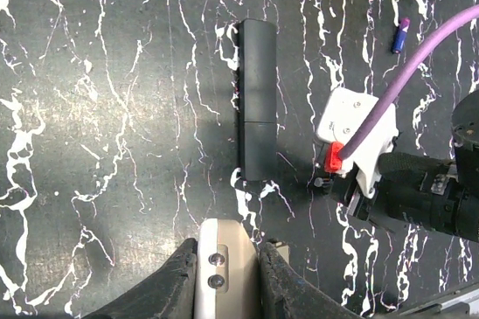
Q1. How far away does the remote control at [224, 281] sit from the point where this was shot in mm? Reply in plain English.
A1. That's 116 mm.

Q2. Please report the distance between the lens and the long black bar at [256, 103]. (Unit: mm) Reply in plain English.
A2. That's 360 mm.

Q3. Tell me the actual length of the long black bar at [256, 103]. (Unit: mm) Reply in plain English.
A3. Somewhere around 151 mm.

